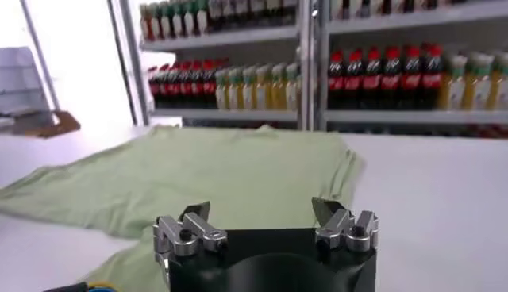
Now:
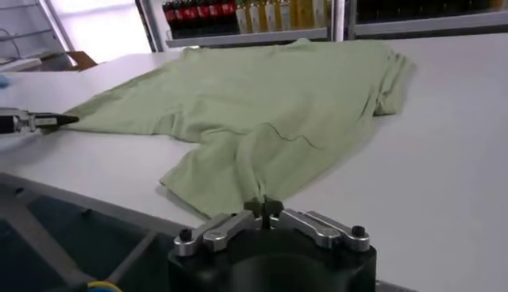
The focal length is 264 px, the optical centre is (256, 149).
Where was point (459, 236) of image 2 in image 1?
out of view
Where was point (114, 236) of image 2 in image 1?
hidden
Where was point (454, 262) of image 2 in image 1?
out of view
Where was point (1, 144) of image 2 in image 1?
out of view
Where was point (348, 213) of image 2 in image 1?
out of view
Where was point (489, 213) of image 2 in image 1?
out of view
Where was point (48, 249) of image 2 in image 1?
out of view
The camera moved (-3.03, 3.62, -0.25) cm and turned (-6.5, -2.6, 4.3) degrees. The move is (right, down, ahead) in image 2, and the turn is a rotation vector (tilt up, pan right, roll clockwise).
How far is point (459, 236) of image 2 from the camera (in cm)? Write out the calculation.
Match in image 1: out of view, so can't triangulate
Estimated depth ≈ 18.9 cm
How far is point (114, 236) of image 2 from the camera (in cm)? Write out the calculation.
Match in image 1: hidden, so can't triangulate
Estimated depth ≈ 111.7 cm
